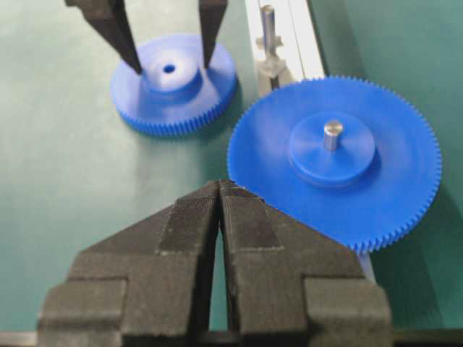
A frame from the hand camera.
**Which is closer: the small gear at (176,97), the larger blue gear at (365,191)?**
The larger blue gear.

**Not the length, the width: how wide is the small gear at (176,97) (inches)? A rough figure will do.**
5 in.

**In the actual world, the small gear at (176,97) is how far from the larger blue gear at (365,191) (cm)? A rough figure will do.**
19 cm.

